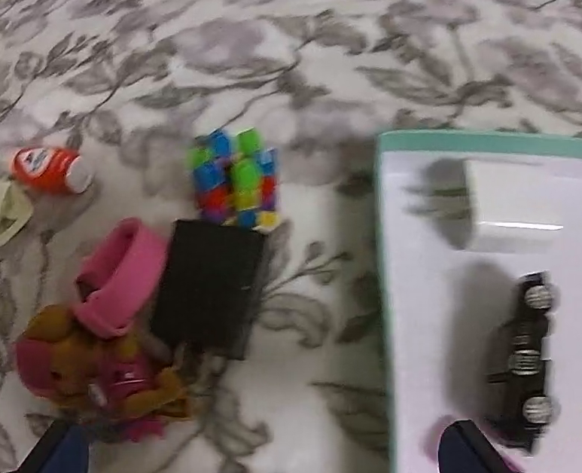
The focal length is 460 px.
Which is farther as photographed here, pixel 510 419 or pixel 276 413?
pixel 276 413

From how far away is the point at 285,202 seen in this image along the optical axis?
8.97 inches

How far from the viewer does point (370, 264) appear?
209 mm

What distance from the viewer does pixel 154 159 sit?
0.249 m

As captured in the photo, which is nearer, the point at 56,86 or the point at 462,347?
the point at 462,347

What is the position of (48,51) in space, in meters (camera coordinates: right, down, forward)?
(-0.194, -0.160, 0.323)

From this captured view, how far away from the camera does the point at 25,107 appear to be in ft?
0.881

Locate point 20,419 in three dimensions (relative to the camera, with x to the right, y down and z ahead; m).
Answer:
(-0.130, 0.085, 0.181)

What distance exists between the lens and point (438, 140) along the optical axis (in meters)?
0.208

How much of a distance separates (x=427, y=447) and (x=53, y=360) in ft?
0.508

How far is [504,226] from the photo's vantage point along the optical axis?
18.4cm

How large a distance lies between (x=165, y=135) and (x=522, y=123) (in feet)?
0.686

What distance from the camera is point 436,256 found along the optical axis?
206 millimetres

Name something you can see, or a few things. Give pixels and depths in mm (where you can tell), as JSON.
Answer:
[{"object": "white charger", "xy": [506, 213], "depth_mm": 185}, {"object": "pink band", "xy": [119, 276]}, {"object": "black toy car", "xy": [522, 356], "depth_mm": 152}, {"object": "colourful cube puzzle", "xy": [235, 187], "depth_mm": 192}, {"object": "black box", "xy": [213, 297], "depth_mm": 179}]

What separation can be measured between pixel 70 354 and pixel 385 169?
0.548ft

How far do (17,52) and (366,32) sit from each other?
0.290 m

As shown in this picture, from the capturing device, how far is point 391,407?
151 mm
